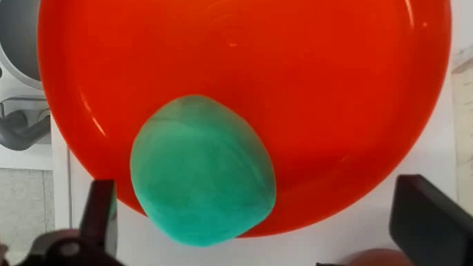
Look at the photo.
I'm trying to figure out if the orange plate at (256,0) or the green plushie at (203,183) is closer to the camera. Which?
In the comparison between the orange plate at (256,0) and the green plushie at (203,183), the closer to the camera is the green plushie.
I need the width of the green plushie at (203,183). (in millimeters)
A gripper closing on the green plushie at (203,183) needs an opening of about 56 mm.
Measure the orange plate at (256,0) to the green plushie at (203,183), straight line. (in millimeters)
Straight-line distance, the orange plate at (256,0) to the green plushie at (203,183): 97 mm.
